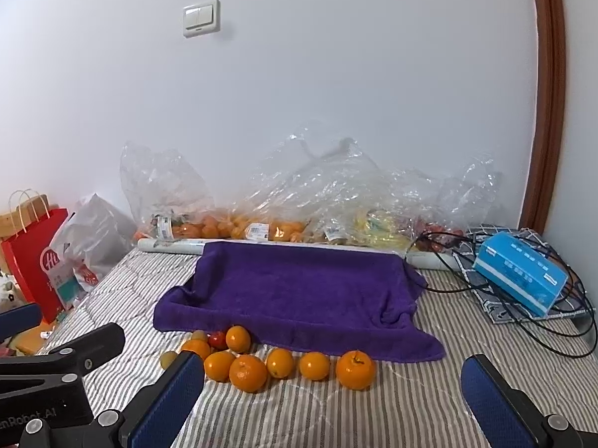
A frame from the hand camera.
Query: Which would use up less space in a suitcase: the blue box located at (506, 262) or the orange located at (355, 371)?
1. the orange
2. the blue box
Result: 1. the orange
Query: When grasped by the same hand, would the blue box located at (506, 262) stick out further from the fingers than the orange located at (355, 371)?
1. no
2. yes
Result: 2. yes
